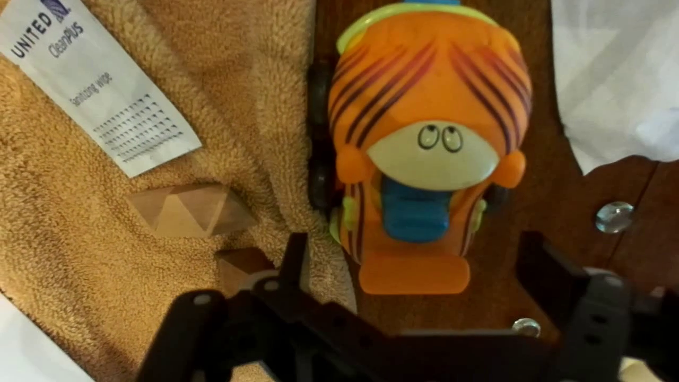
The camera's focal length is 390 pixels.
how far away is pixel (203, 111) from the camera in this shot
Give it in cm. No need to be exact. 17 centimetres
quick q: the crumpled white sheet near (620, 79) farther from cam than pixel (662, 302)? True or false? true
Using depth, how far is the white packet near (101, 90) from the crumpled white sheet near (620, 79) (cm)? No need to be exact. 23 centimetres
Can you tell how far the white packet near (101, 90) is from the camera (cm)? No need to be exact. 16 centimetres
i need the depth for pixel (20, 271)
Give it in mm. 201 millimetres
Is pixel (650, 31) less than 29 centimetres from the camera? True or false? true
